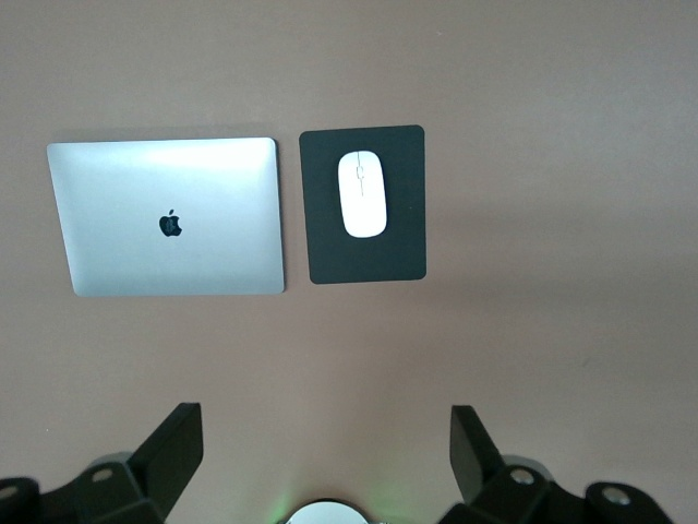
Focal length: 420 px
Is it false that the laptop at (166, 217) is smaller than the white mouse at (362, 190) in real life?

Yes

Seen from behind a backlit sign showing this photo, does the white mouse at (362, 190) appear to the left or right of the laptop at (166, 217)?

Left

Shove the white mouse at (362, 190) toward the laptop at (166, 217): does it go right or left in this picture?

Left

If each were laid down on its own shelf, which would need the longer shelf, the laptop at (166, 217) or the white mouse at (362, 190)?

The laptop

